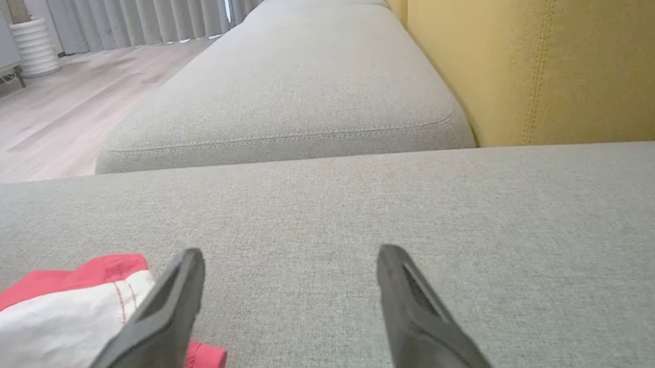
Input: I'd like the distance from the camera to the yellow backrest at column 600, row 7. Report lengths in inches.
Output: It's 17.7 in away.
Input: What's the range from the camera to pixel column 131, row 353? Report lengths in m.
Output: Maybe 0.072 m.
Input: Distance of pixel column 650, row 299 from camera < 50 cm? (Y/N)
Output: Y
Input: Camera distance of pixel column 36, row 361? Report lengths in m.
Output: Somewhere near 0.151 m.
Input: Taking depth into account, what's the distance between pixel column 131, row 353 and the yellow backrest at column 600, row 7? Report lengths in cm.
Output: Best guess: 52.0 cm.
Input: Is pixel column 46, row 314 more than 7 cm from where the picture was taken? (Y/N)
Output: Y
